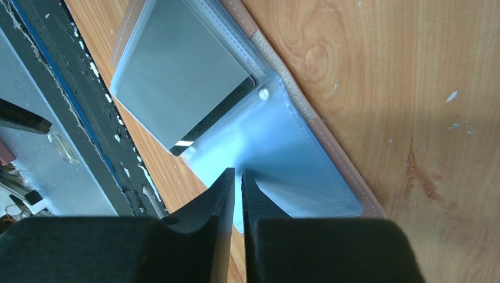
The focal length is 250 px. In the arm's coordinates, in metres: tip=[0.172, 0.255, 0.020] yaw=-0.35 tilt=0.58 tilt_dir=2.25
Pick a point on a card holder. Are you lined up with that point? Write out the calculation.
Card holder: at (265, 135)
Where the gripper would land: (244, 166)
Gap right in the picture ≈ 0.016 m
Gap up in the picture ≈ 0.030 m
Picture right, in the arm's axes = (cos(yaw), sin(yaw)) = (cos(-0.35), sin(-0.35)) = (0.939, -0.343)
Picture up, in the arm's axes = (-sin(yaw), cos(yaw)) = (0.343, 0.939)
Move = gap right * picture right + gap up * picture up = 0.016 * (0.939, -0.343) + 0.030 * (0.343, 0.939) = (0.025, 0.023) m
Goal = tip + move = (0.172, 0.255) + (0.025, 0.023) = (0.197, 0.278) m
Length of the move = sqrt(0.025^2 + 0.023^2) = 0.034 m
Lined up (within 0.02 m)? 0.034 >= 0.02, so no
